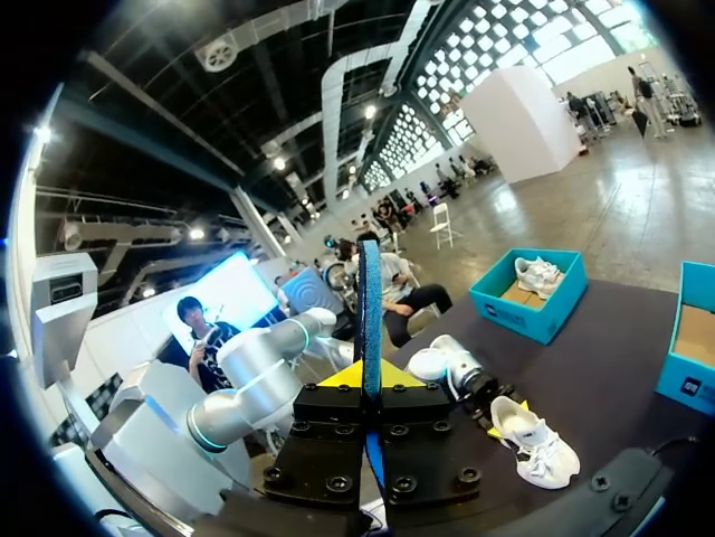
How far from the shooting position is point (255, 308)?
1979 millimetres

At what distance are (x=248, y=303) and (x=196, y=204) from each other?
4982 millimetres

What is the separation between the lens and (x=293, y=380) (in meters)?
0.41

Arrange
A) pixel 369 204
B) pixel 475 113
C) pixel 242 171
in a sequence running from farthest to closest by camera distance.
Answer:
1. pixel 369 204
2. pixel 242 171
3. pixel 475 113

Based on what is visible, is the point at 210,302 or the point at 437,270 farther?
the point at 437,270

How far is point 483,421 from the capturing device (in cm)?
45.5

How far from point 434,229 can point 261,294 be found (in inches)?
134.11

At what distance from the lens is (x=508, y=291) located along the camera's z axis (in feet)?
2.94

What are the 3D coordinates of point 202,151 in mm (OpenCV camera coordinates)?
(-3860, -2794, 3728)

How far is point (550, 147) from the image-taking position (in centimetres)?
354.5

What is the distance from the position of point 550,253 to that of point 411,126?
7.87 metres

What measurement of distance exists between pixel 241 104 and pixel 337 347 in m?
5.42

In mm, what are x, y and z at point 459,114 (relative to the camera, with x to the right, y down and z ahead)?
(2603, -4833, 5542)

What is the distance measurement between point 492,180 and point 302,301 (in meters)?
6.35

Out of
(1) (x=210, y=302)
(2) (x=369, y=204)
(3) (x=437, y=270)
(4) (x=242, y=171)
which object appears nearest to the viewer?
(1) (x=210, y=302)

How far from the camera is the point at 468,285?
9.059 feet

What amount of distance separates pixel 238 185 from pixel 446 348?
692.3cm

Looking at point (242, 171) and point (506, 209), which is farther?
point (242, 171)

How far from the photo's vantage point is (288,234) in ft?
23.44

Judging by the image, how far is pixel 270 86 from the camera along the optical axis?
11.439 feet

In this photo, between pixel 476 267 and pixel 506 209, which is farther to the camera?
pixel 506 209

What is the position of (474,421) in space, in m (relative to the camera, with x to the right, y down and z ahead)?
(0.278, 0.402, 0.515)

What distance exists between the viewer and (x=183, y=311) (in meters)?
1.54
